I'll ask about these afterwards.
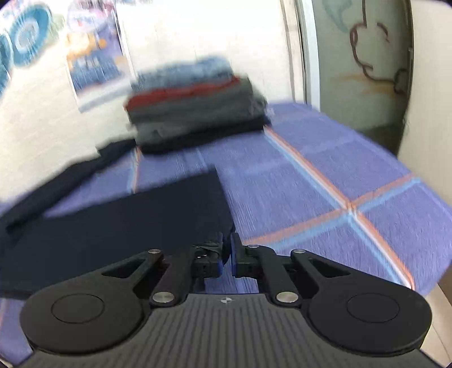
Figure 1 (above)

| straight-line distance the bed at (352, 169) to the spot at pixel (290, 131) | 16.6 cm |
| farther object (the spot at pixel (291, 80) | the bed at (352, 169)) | the spot at pixel (291, 80) |
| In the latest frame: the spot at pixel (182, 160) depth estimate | 39.7 cm |
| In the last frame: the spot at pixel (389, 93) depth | 63.8 cm |
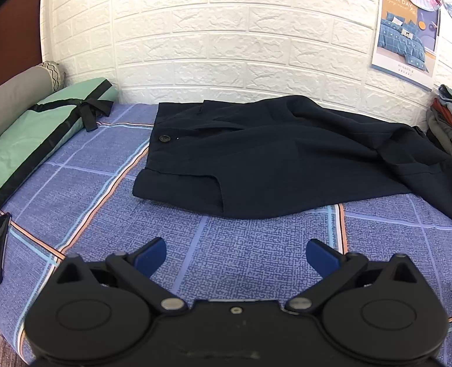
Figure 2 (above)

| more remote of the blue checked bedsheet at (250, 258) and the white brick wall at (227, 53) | the white brick wall |
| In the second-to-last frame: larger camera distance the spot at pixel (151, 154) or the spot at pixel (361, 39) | the spot at pixel (361, 39) |
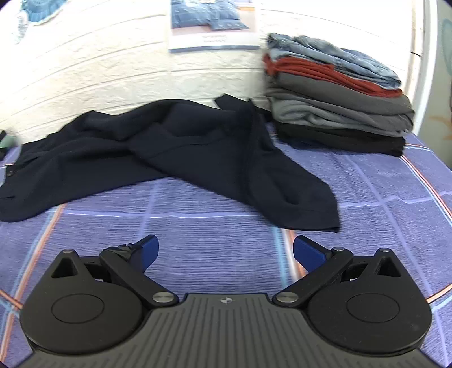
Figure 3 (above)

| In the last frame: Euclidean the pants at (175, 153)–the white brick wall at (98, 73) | 36.5 cm |
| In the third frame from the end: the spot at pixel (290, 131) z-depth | 40.8 cm |
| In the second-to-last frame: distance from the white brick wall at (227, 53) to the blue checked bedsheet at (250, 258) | 48.6 cm |
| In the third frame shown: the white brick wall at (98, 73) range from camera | 40.5 cm |
